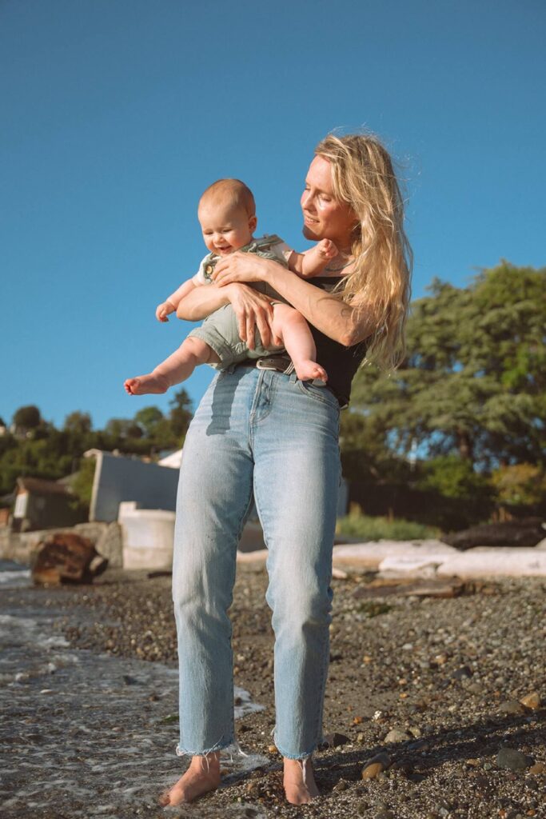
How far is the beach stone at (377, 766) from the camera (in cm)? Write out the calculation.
Edges: (387, 753), (362, 779)
True span ≈ 12.9 cm
Span in the image = √((387 - 362)² + (779 - 753)²) = 36 px
Focal length ≈ 710 px
Depth = focal length · true span / span in the image = 710 · 12.9 / 36 = 254.4 cm
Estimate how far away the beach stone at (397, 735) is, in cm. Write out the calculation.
Edges: (384, 737), (412, 737)
True span ≈ 11.7 cm
Span in the image = 412 - 384 = 28 px
Depth = focal length · true span / span in the image = 710 · 11.7 / 28 = 296.7 cm
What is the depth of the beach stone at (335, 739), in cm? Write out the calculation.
Edges: (322, 742), (350, 740)
True span ≈ 12.0 cm
Span in the image = √((350 - 322)² + (742 - 740)²) = 28 px
Depth = focal length · true span / span in the image = 710 · 12.0 / 28 = 304.3 cm
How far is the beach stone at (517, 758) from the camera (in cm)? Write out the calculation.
Edges: (496, 756), (530, 765)
True span ≈ 13.0 cm
Span in the image = √((530 - 496)² + (765 - 756)²) = 35 px
Depth = focal length · true span / span in the image = 710 · 13.0 / 35 = 263.7 cm
